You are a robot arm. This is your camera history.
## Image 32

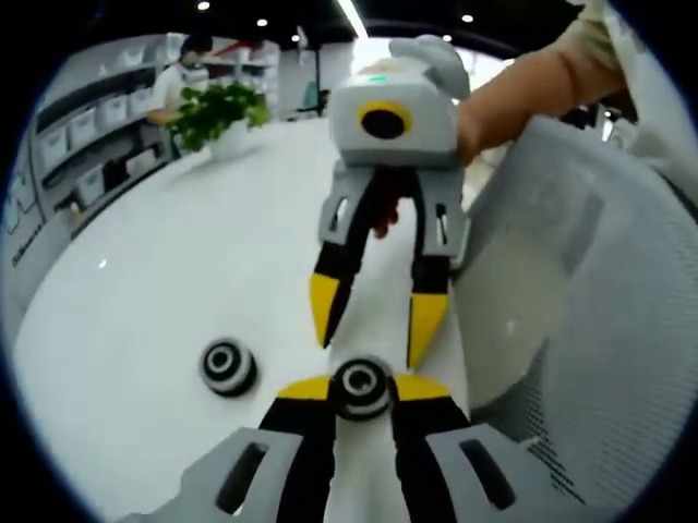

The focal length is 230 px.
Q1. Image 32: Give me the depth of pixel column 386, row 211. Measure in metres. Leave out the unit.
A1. 0.181

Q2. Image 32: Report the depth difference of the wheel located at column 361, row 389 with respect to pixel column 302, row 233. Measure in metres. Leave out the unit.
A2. -0.152

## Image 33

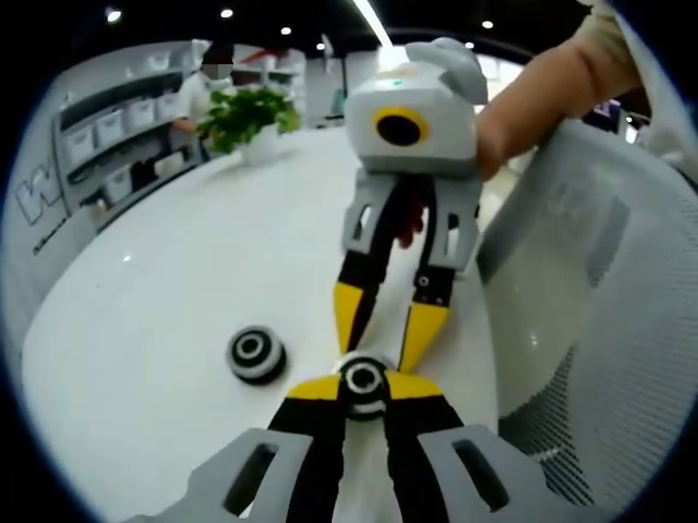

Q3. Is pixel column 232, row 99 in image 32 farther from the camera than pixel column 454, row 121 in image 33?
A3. Yes.

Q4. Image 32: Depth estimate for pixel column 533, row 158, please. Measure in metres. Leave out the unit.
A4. 0.156

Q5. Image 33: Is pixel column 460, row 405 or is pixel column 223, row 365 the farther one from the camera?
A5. pixel column 223, row 365

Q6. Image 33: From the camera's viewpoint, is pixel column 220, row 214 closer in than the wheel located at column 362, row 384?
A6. No.

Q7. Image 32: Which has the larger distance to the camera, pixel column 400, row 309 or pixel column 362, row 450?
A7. pixel column 400, row 309

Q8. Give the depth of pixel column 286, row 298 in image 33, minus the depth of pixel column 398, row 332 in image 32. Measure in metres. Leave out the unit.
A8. 0.028

